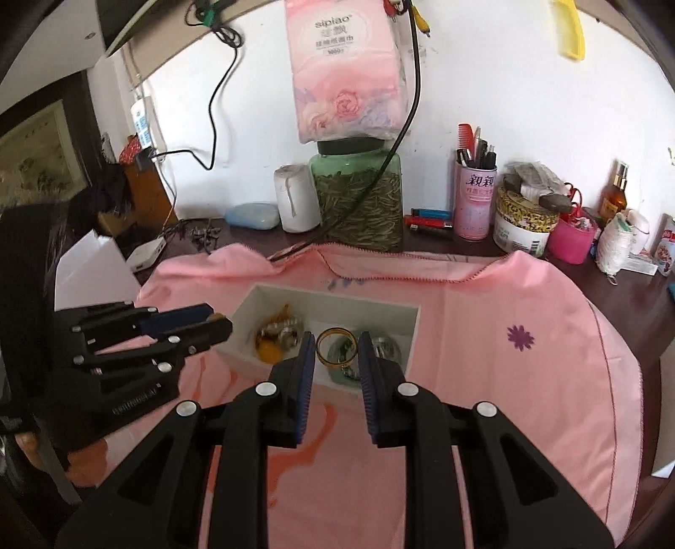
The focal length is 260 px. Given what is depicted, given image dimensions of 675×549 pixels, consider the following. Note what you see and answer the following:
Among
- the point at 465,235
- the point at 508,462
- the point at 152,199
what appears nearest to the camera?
the point at 508,462

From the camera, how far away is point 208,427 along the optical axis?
0.06 meters

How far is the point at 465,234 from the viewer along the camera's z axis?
1.200 ft

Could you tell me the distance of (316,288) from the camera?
338 millimetres

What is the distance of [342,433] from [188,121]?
63.6 centimetres

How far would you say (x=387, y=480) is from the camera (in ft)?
0.50

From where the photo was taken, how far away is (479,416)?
0.196 feet

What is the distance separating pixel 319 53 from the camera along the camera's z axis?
21.9cm

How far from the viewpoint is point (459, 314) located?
0.860 feet

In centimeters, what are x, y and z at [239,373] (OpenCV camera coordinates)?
(-10.2, 10.4, 25.0)

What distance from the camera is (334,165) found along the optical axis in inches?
11.66

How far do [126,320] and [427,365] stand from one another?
255 mm

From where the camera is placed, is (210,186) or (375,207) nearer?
(375,207)

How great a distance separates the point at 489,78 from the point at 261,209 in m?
0.49

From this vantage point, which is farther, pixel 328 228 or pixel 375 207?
pixel 328 228

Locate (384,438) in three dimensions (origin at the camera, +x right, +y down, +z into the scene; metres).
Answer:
(0.014, 0.047, 0.064)

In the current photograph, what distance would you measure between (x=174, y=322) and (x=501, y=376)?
0.28 meters
